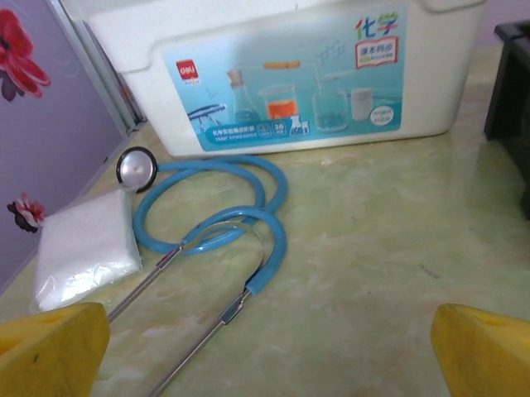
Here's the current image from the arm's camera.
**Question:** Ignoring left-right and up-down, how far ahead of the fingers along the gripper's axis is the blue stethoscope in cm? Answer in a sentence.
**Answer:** Along the gripper's pointing direction, the blue stethoscope lies ahead of the fingertips by 21.8 centimetres.

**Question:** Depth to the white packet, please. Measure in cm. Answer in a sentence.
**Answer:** The distance from the camera to the white packet is 23.7 centimetres.

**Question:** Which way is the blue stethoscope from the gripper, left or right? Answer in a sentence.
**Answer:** With respect to the fingers, the blue stethoscope is located on the left.

